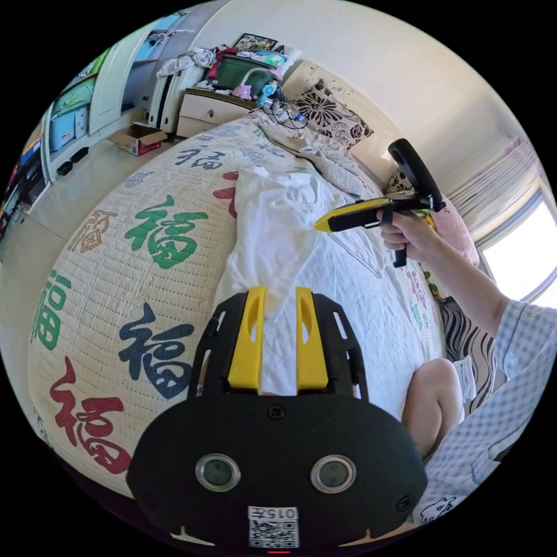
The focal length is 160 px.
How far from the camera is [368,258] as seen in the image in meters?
0.428

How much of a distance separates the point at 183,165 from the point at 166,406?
423 mm

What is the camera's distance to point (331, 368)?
0.213 feet

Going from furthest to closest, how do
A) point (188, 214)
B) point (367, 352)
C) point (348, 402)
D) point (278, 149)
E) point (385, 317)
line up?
1. point (278, 149)
2. point (385, 317)
3. point (367, 352)
4. point (188, 214)
5. point (348, 402)

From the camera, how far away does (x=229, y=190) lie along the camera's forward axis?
0.917 ft

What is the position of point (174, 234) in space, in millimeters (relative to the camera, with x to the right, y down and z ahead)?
(-152, -69, 195)

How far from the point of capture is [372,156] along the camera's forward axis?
1.273 meters

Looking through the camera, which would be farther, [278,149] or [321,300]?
[278,149]

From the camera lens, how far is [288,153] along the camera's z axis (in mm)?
538

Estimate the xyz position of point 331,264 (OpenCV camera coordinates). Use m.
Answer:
(0.102, -0.039, 0.322)

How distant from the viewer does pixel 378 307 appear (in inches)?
13.68

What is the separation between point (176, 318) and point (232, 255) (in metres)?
0.112

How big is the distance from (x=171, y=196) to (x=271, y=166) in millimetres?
320

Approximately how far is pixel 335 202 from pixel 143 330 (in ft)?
1.866

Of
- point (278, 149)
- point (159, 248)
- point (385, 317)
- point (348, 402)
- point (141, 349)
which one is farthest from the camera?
point (278, 149)

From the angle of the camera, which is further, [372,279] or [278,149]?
[278,149]

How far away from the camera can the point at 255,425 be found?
0.041m

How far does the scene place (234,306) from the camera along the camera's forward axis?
98 millimetres

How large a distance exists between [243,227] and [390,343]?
0.407 meters

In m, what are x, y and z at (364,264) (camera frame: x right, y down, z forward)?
(0.223, -0.051, 0.400)

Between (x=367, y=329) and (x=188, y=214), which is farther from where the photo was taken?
(x=367, y=329)

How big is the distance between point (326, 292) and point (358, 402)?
240 millimetres

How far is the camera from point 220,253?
0.709 feet
